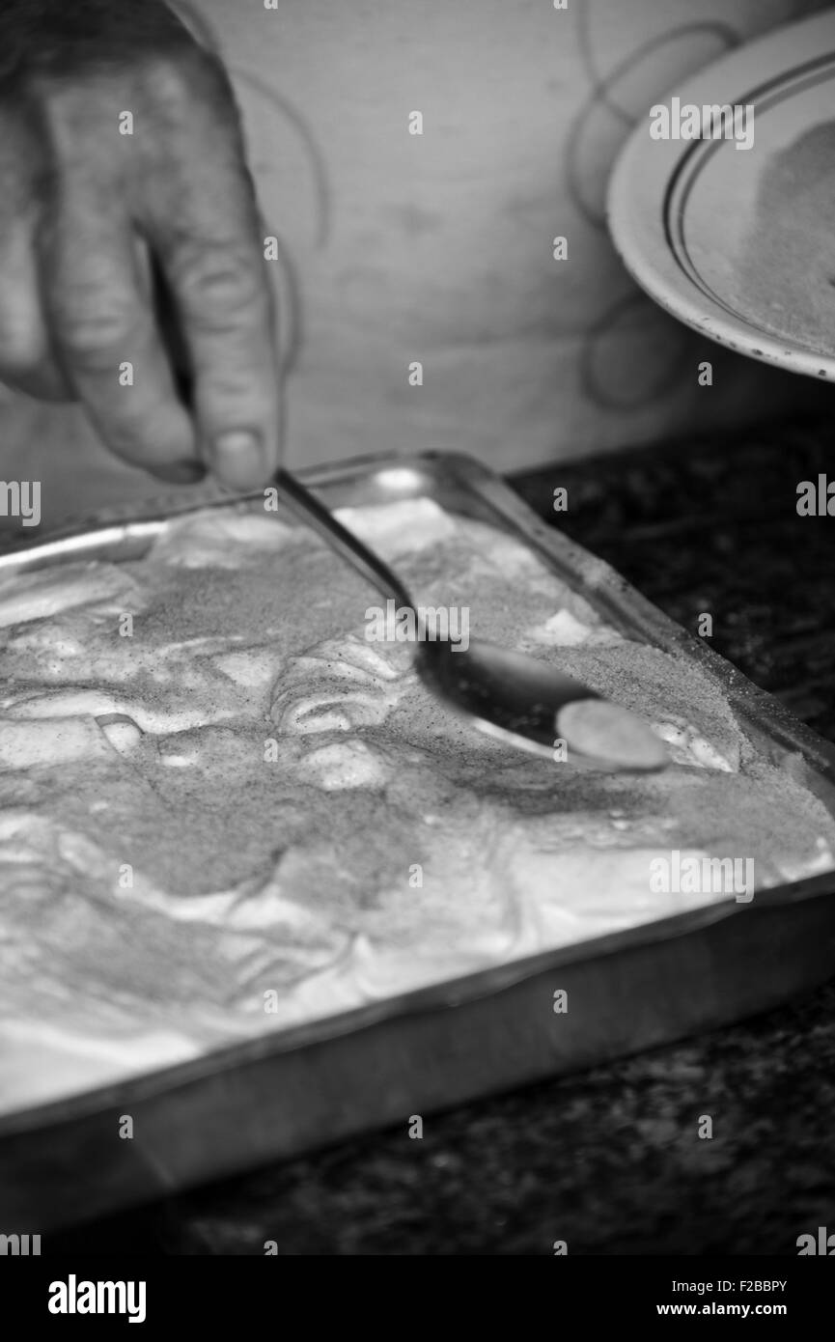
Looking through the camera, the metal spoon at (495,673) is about 57.3 centimeters away.
